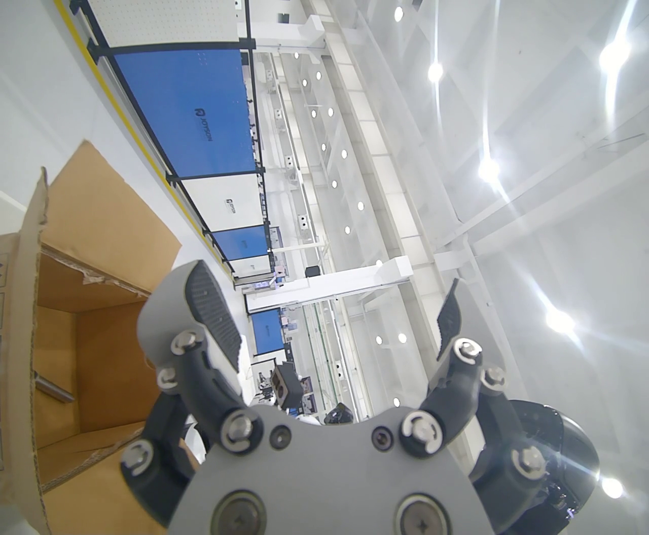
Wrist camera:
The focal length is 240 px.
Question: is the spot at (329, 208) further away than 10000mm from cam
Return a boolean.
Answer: false

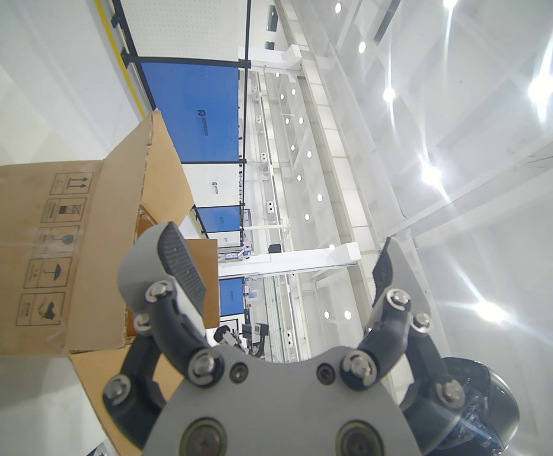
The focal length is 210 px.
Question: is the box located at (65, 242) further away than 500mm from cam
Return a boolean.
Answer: false

